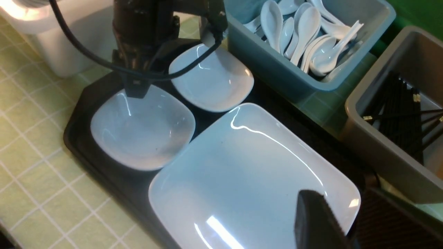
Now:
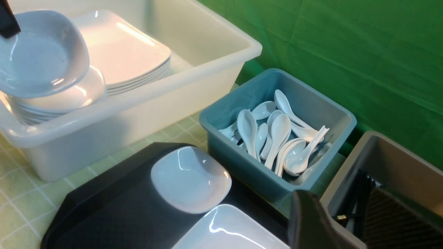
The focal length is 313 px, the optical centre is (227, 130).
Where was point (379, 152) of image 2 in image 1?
[416, 51]
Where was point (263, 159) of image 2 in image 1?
[288, 58]
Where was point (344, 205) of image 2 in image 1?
[371, 106]
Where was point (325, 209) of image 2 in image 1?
[353, 111]
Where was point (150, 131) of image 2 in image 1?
hidden
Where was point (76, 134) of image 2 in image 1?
[86, 22]
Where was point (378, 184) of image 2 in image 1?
[409, 87]
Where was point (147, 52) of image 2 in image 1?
out of view
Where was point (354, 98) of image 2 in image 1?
out of view
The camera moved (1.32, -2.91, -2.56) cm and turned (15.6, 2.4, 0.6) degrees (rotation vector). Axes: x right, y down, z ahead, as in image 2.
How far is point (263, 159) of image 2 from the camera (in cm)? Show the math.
In image 1: (288, 58)
Lens distortion: small
Corrected for the turn = (288, 58) rotated by (-15.6, -2.4, -0.6) degrees = (273, 144)
Shift in y = 144 - 159 = -15 px
Pixels from centre = 144 - 130 = 14 px
Depth = (focal length * move down - pixels from centre * move ahead) / shift = (313 * (-2.91) - 14 * (-2.56)) / (-15) = (-910.83 - (-35.84)) / (-15) = -874.99 / (-15) = 58.3 cm
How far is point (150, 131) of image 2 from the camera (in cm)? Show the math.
In image 1: hidden, so can't triangulate
Depth: about 57.8 cm
